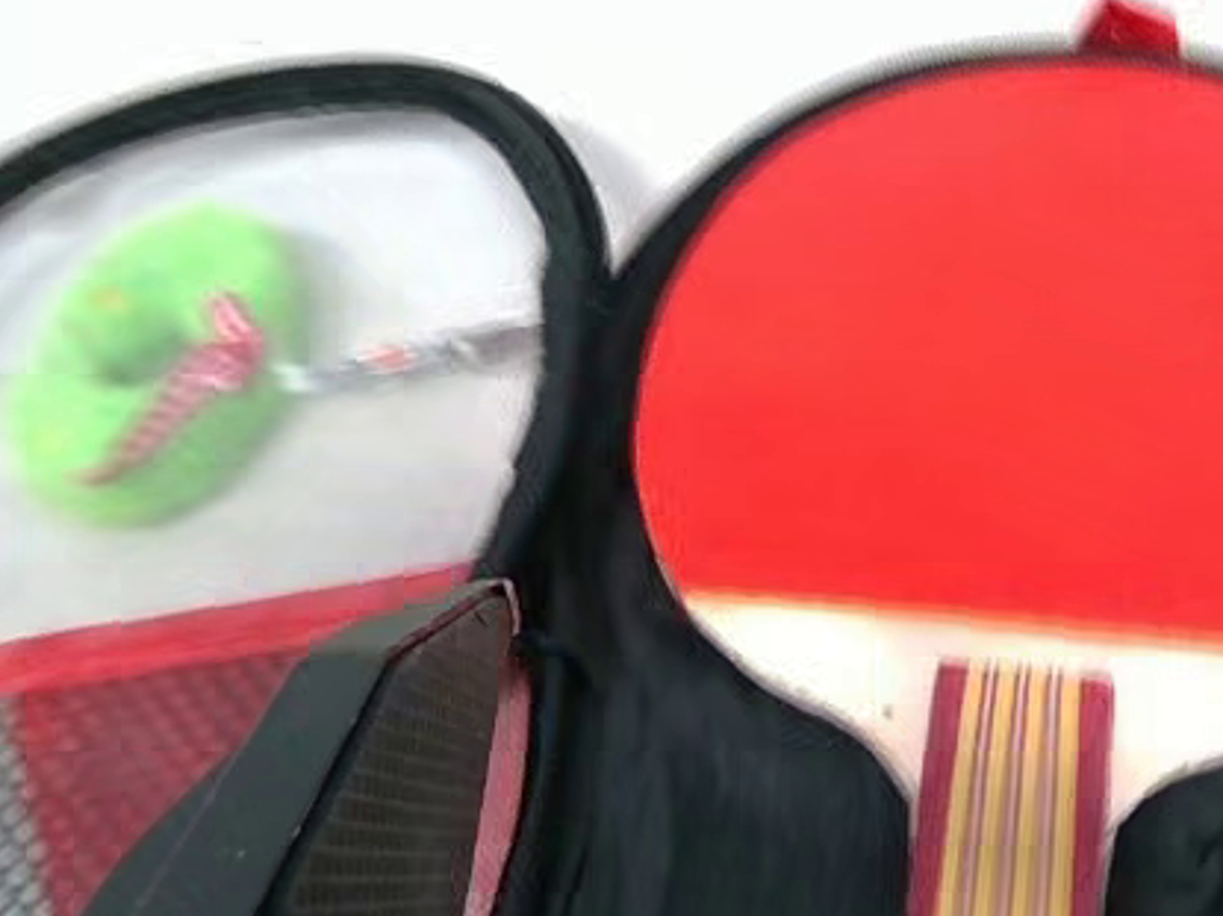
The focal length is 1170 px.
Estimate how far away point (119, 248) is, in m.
0.283
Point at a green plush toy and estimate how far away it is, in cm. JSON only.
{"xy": [142, 404], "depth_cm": 25.4}
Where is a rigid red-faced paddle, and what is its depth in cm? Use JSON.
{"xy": [1038, 351], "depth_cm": 21.6}
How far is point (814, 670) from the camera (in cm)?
19.3
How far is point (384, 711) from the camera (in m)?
0.074
